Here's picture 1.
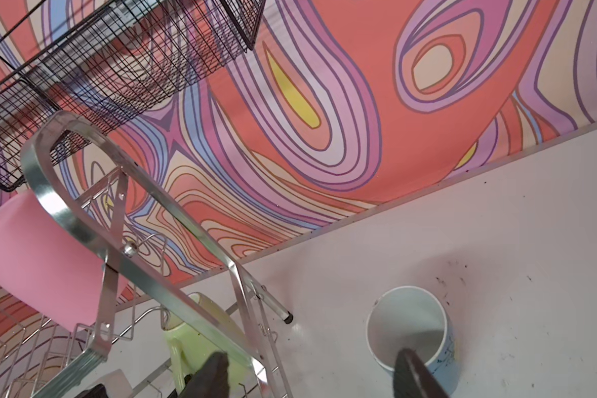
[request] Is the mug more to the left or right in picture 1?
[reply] Right.
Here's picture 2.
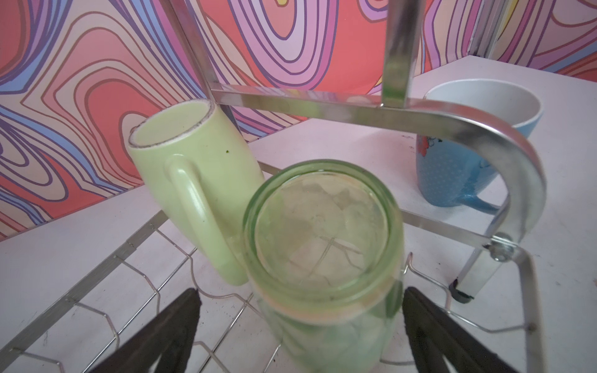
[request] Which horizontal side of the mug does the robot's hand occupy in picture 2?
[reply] Right.
